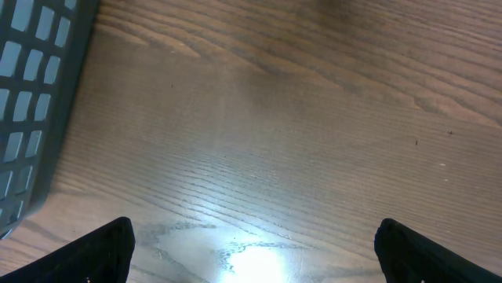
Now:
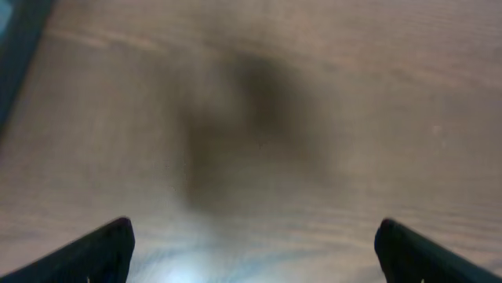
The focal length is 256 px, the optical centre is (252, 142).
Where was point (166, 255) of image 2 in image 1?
[185, 225]
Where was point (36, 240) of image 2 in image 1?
[97, 198]
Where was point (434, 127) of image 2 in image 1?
[442, 161]
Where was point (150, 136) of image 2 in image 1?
[179, 133]
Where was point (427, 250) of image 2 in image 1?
on the gripper
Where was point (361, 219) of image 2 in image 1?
[344, 229]
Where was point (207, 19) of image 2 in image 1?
[239, 23]
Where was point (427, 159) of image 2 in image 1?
[422, 190]
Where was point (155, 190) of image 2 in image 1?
[181, 178]
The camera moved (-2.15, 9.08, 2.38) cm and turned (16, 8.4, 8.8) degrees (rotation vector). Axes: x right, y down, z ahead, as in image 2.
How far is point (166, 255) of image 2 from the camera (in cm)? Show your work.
Same point in image 1: (185, 225)
Lens distortion: small
With the camera's turn undone = (185, 225) rotated by (-16, -8.4, -8.8) degrees = (151, 337)
Disparity in y = 337 − 255 = 82 px
Pixels from centre = 337 − 142 = 195 px
Depth = (focal length × move down − pixels from centre × move ahead) ÷ disparity = (256 × 9.08 − 195 × 2.38) ÷ 82 = (2324.48 − 464.1) ÷ 82 = 1860.38 ÷ 82 = 22.7 cm
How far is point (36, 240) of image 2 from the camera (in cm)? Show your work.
Same point in image 1: (97, 198)
Lens distortion: small
With the camera's turn undone = (97, 198) rotated by (-16, -8.4, -8.8) degrees = (34, 326)
Disparity in y = 326 − 240 = 86 px
Pixels from centre = 326 − 142 = 184 px
Depth = (focal length × move down − pixels from centre × move ahead) ÷ disparity = (256 × 9.08 − 184 × 2.38) ÷ 86 = (2324.48 − 437.92) ÷ 86 = 1886.56 ÷ 86 = 21.9 cm
